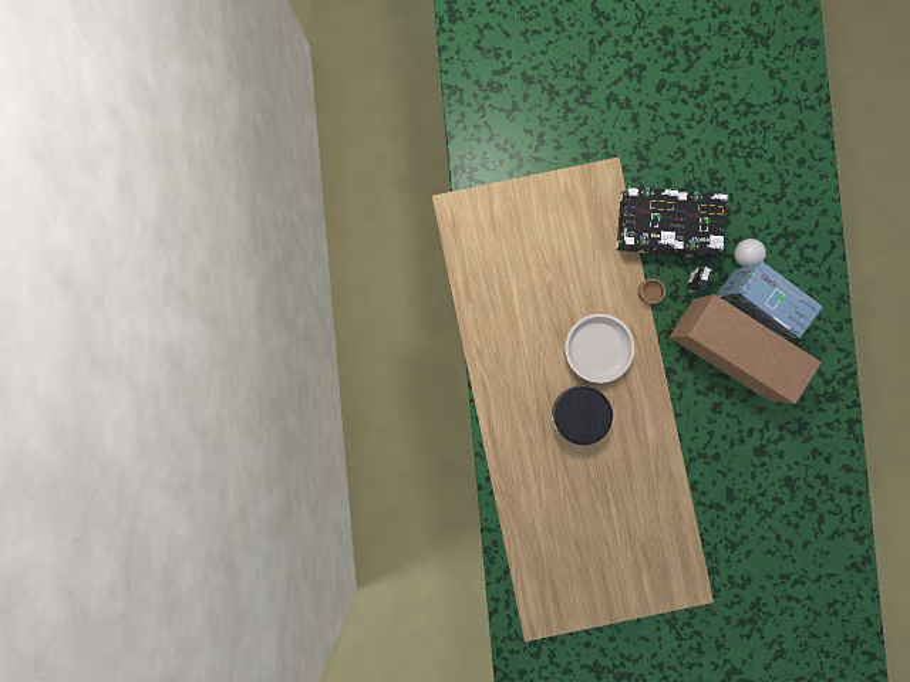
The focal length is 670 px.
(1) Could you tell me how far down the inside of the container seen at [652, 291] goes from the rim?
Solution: 1.2cm
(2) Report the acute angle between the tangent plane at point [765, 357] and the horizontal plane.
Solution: 0 degrees
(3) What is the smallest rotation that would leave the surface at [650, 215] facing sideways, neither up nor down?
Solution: 90 degrees
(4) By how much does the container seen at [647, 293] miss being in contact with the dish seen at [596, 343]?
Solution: 4.7cm
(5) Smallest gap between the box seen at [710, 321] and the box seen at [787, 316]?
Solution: 0.9cm
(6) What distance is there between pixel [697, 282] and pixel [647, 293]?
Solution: 7.3cm
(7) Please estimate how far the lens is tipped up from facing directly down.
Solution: 1 degree
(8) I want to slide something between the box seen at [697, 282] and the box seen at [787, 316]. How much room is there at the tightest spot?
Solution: 3.2cm
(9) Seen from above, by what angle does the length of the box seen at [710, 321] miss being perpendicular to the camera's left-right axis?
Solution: 57 degrees
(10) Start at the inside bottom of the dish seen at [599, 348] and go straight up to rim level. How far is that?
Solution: 1.8cm
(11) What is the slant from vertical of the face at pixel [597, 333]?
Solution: 90 degrees
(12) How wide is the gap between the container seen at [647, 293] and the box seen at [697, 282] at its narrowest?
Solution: 3.6cm
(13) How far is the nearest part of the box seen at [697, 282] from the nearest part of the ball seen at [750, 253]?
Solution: 5.0cm
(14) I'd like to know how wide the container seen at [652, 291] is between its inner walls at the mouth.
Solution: 3.2cm
